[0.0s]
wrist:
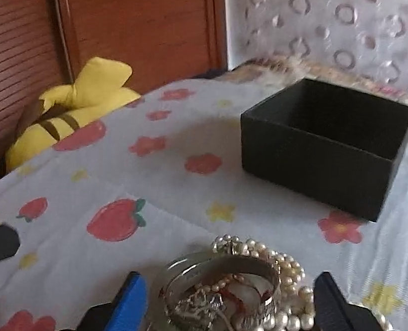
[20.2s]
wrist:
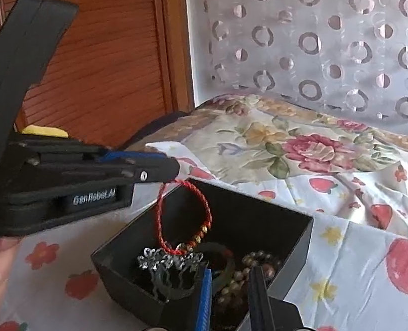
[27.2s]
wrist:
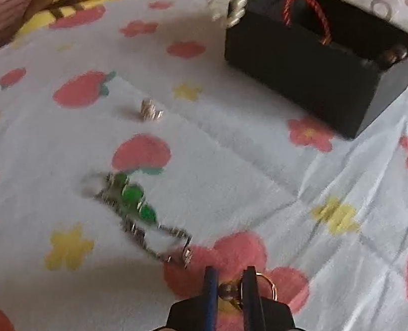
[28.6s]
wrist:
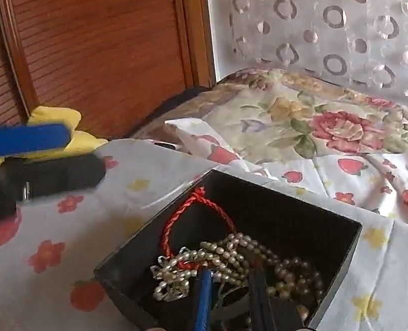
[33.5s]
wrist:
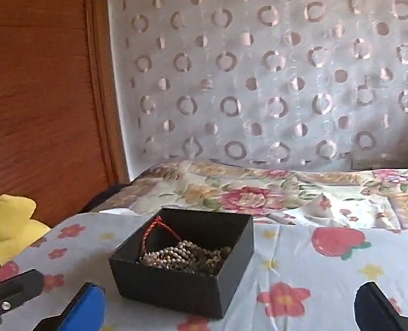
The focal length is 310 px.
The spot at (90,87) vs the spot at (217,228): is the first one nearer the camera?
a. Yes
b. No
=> b. No
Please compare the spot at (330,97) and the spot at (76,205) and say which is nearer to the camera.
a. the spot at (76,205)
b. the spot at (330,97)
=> a. the spot at (76,205)
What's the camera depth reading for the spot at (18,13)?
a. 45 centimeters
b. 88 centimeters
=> b. 88 centimeters
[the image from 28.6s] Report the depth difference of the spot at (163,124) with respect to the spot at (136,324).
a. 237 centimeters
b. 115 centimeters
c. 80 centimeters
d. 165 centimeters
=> c. 80 centimeters
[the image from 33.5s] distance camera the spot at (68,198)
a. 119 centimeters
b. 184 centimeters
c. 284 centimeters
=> a. 119 centimeters
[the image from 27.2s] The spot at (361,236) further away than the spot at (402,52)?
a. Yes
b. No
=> b. No
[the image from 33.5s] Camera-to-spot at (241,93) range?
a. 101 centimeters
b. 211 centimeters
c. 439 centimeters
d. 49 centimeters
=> b. 211 centimeters
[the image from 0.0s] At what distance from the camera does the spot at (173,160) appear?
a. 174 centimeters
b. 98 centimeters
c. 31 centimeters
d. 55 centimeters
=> c. 31 centimeters
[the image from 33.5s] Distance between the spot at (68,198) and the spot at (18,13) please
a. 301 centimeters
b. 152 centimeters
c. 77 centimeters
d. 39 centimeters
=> c. 77 centimeters
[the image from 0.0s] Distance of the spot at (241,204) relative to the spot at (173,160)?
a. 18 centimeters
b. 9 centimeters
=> b. 9 centimeters
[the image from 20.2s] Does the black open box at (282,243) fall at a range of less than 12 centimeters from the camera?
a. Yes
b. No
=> b. No
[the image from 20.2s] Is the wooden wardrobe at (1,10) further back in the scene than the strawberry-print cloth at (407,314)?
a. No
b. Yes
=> b. Yes
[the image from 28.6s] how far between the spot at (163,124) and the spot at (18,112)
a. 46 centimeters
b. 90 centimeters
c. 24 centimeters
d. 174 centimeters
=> a. 46 centimeters
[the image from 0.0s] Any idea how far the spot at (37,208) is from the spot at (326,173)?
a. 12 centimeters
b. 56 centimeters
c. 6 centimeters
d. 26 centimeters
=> d. 26 centimeters
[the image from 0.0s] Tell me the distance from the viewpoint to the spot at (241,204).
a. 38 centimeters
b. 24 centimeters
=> b. 24 centimeters
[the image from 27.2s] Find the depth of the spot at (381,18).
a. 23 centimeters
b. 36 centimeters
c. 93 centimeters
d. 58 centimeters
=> a. 23 centimeters
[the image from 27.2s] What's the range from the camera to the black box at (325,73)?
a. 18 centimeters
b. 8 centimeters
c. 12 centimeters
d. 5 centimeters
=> a. 18 centimeters
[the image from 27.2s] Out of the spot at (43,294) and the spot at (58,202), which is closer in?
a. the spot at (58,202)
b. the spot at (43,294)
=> b. the spot at (43,294)
